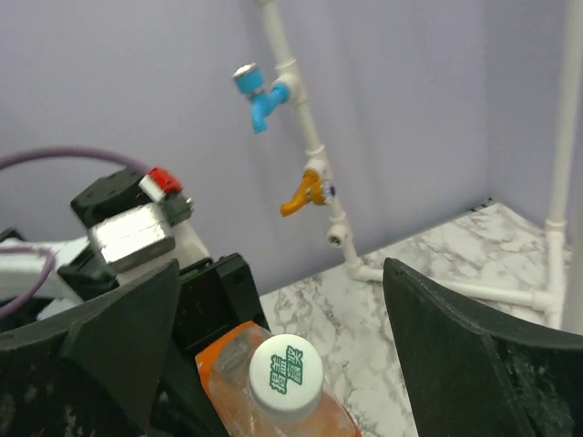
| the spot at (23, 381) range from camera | 0.07m |
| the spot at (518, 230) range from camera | 0.77m |
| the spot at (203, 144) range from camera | 0.67m |
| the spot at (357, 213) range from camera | 0.84m |
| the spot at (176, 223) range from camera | 0.23m |
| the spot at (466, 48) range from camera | 0.70m |
